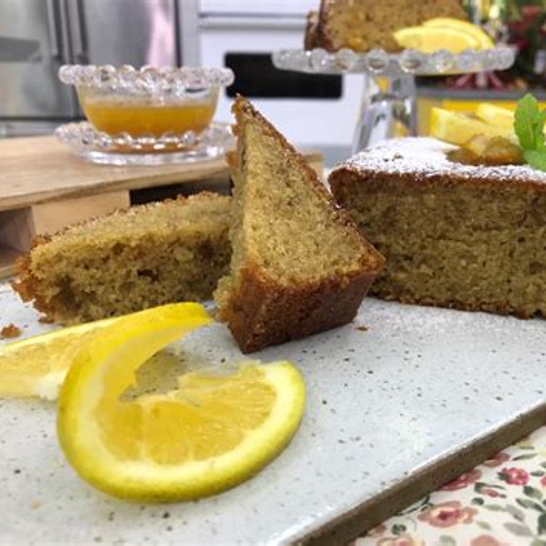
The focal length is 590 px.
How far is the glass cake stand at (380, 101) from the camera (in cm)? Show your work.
Endpoints: (273, 63), (514, 60)
True size ≈ 16.8 cm
Size in the image = √((514 - 273)² + (63 - 60)²) = 241 px
Distance from the camera = focal length × true size / size in the image = 590 × 16.8 / 241 = 41.1 cm
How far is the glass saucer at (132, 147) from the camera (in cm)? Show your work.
Endpoints: (61, 142), (233, 143)
True size ≈ 11.0 cm
Size in the image = √((233 - 61)² + (143 - 142)²) = 172 px
Distance from the camera = focal length × true size / size in the image = 590 × 11.0 / 172 = 37.7 cm
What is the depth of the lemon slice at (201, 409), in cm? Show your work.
Endpoints: (58, 401), (305, 401)
True size ≈ 6.8 cm
Size in the image = 305 - 58 = 247 px
Distance from the camera = focal length × true size / size in the image = 590 × 6.8 / 247 = 16.2 cm
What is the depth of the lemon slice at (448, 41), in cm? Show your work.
Endpoints: (398, 42), (491, 43)
True size ≈ 6.5 cm
Size in the image = √((491 - 398)² + (43 - 42)²) = 93 px
Distance from the camera = focal length × true size / size in the image = 590 × 6.5 / 93 = 41.2 cm
